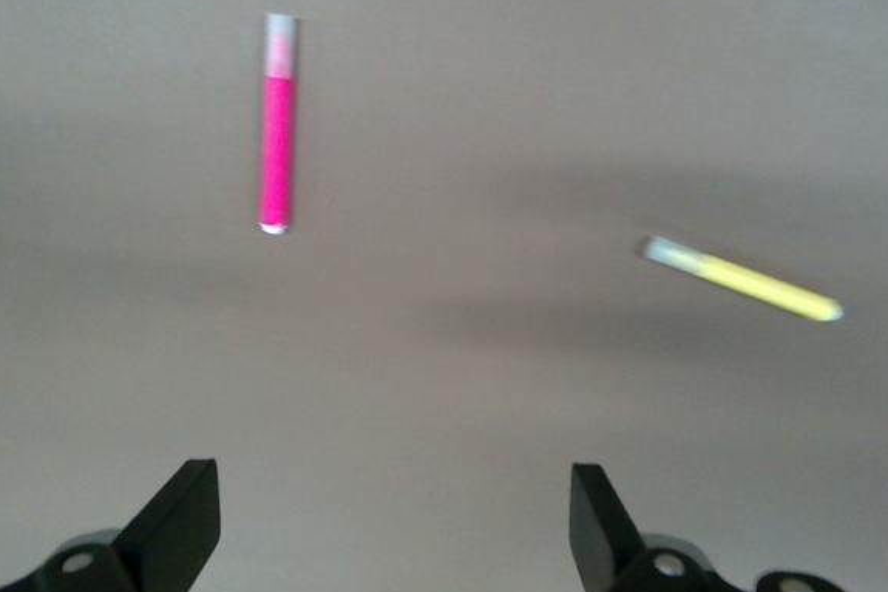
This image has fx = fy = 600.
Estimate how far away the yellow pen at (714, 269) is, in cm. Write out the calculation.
True span ≈ 14.8 cm
Opposite edges: (641, 243), (842, 316)
Span in pixels = sqrt((842 - 641)^2 + (316 - 243)^2) = 214 px
Depth = focal length * true span / span in pixels = 600 * 14.8 / 214 = 41.5 cm
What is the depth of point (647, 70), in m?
0.35
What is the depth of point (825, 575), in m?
0.47
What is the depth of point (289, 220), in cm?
39.1
